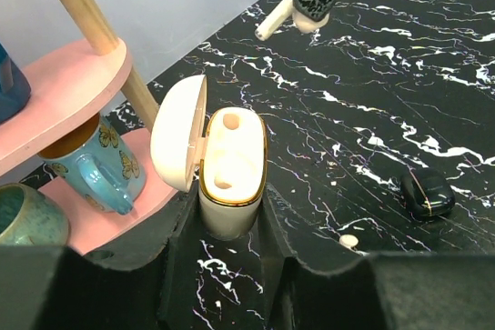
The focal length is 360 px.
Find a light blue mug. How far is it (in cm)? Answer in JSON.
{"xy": [91, 156], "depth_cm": 38.8}
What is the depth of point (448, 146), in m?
0.41
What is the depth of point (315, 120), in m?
0.50
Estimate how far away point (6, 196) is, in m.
0.45
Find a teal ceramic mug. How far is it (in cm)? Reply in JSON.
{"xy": [25, 208], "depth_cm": 39.3}
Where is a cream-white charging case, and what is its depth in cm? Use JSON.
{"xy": [228, 155], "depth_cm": 12.9}
